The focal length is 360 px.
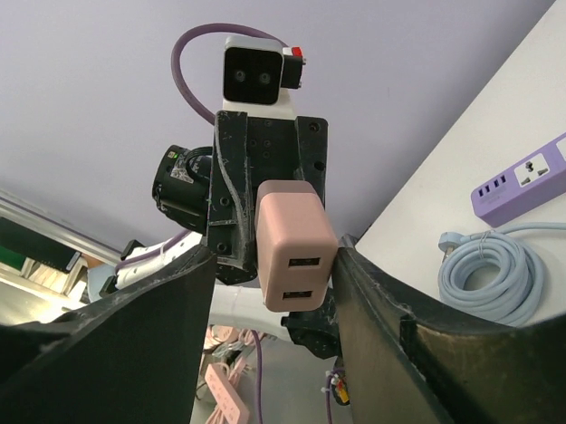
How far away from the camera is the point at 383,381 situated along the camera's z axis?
3.12 inches

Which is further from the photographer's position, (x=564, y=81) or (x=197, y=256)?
(x=564, y=81)

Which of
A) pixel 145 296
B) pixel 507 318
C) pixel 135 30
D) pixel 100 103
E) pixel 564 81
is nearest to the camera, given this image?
pixel 145 296

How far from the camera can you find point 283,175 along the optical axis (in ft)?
0.801

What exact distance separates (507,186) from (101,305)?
1.545 ft

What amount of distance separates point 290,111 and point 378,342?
212 millimetres

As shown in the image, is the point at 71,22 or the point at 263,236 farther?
the point at 71,22

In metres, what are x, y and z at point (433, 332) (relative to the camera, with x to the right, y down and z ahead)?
(0.024, 0.019, 0.056)

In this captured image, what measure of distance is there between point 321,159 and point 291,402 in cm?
58.5

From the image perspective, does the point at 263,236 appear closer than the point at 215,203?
Yes

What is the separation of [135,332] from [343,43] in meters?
0.657

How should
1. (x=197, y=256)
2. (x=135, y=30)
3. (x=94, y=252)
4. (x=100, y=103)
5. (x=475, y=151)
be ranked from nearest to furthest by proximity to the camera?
1. (x=197, y=256)
2. (x=475, y=151)
3. (x=135, y=30)
4. (x=100, y=103)
5. (x=94, y=252)

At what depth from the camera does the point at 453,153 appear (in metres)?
0.600

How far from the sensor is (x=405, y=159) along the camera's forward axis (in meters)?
0.723

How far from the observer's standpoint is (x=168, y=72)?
62.9 cm

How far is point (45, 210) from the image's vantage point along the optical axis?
73.7 centimetres

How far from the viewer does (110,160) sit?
69.5 cm

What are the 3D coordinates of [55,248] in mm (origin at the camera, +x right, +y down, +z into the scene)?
(-634, 102, 976)

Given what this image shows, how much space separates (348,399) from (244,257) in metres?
0.457

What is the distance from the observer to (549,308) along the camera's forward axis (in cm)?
34.8

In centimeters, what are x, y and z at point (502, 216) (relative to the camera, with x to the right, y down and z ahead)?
(26.7, 0.5, 43.3)

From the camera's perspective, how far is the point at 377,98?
670 millimetres

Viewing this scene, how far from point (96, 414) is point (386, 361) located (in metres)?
0.057
